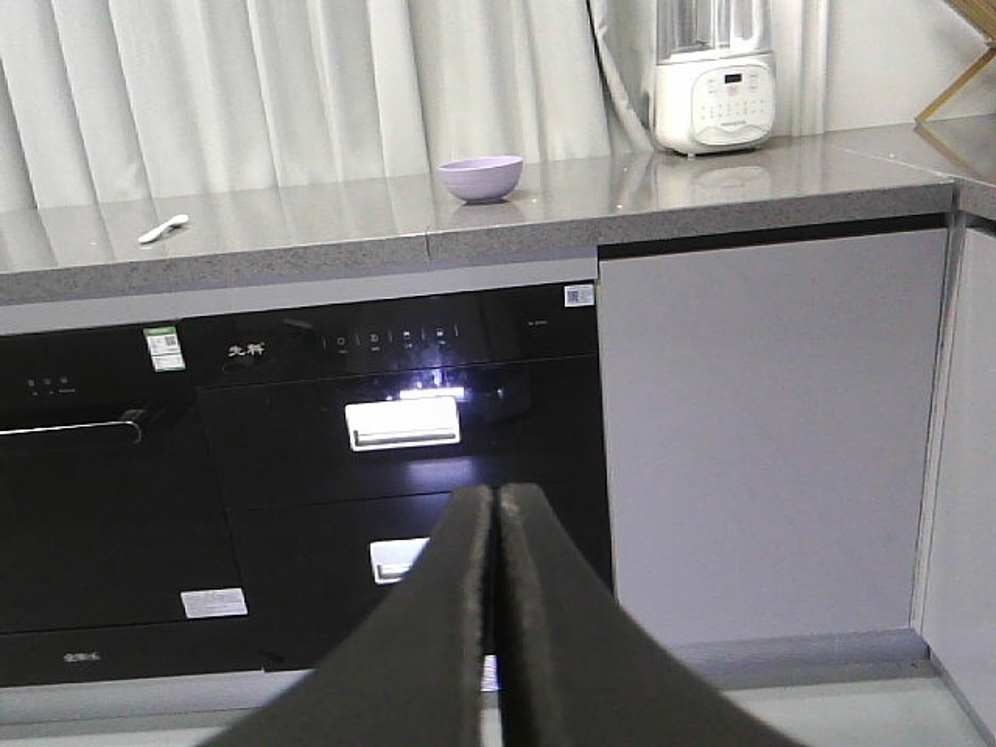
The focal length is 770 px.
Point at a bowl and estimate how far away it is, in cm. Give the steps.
Pixel: (475, 179)
Edges: (442, 178), (519, 178)
Span in pixels = 519 − 442 = 77 px
Actual span ≈ 11.5 cm
Distance = focal length × actual span / span in pixels = 770 × 11.5 / 77 = 115.0 cm
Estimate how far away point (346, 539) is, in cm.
121.0
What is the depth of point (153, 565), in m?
1.228
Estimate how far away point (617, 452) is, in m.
1.142
